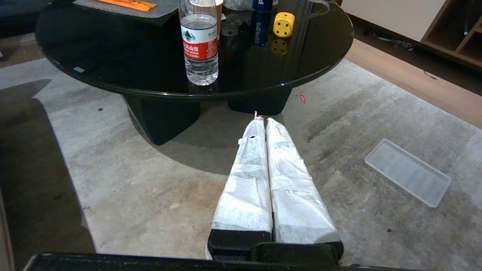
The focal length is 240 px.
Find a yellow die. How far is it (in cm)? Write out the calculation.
Position in the image: (283, 24)
Edges: (274, 22), (293, 26)
Apparent size = √((293 - 274)² + (26 - 22)²) = 19 px
Actual size ≈ 5.3 cm
Distance = focal length × actual size / apparent size = 240 × 5.3 / 19 = 66.9 cm
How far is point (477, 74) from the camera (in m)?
1.416
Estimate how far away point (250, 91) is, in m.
0.490
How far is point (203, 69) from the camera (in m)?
0.458
